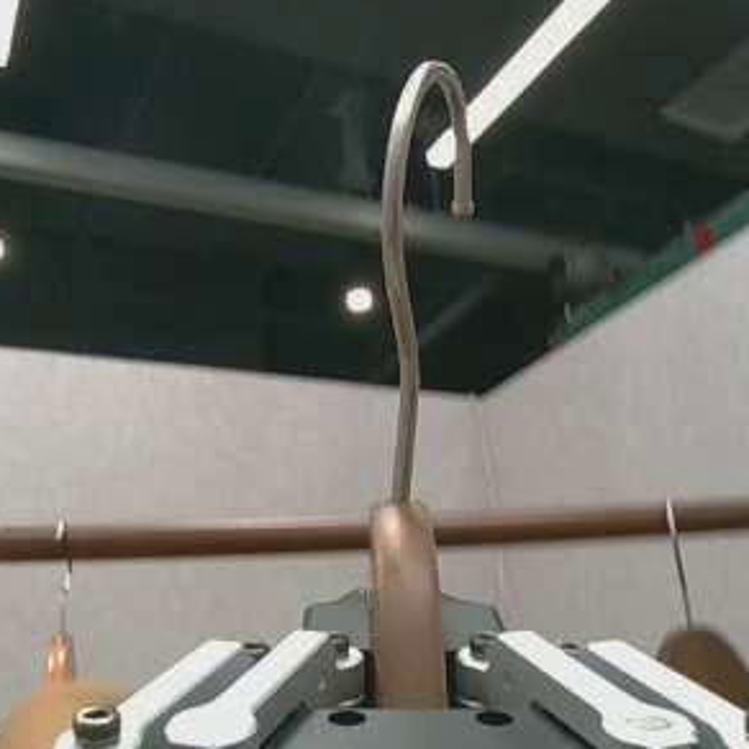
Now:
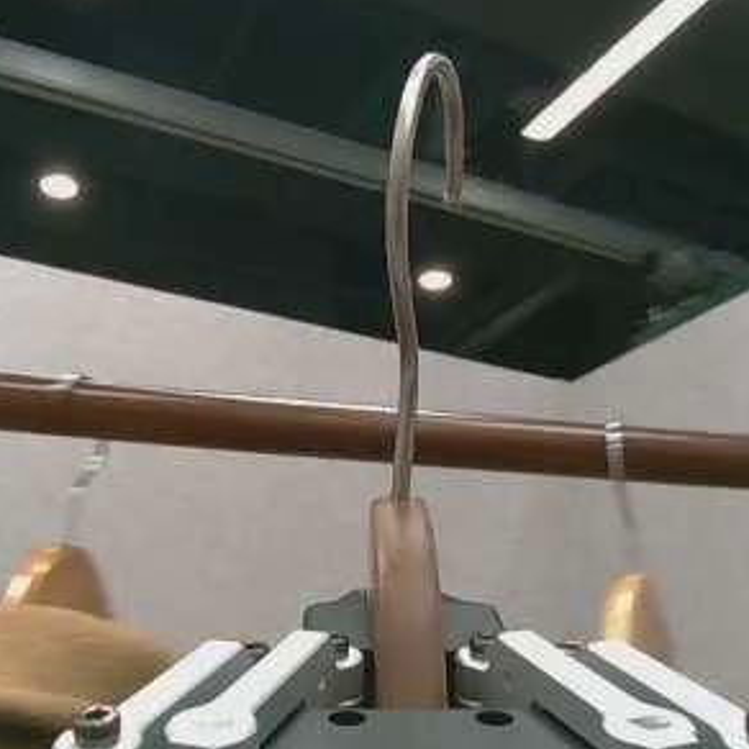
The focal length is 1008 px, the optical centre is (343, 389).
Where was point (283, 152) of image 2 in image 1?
[201, 200]
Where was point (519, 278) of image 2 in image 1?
[440, 290]
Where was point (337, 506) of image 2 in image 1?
hidden
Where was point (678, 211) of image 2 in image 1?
[580, 215]
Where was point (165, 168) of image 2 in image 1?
[90, 219]
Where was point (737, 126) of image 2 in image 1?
[622, 136]
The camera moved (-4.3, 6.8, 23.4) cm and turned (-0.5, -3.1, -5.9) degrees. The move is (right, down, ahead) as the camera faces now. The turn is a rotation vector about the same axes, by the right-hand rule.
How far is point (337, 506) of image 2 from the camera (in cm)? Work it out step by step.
Same point in image 1: hidden, so can't triangulate
Estimated depth ≈ 214.1 cm
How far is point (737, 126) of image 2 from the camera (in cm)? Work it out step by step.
Same point in image 1: (622, 136)
Lens distortion: small
With the camera's turn undone = (622, 136) rotated by (0.5, 3.1, 5.9) degrees = (708, 156)
Shift in y = 156 - 126 = 30 px
Pixels from centre = 156 - 389 = -233 px
Depth = (focal length * move down - pixels from centre * move ahead) / shift = (1008 * 6.8 - (-233) * 23.4) / 30 = (6854.4 - (-5452.2)) / 30 = 12306.6 / 30 = 410.2 cm
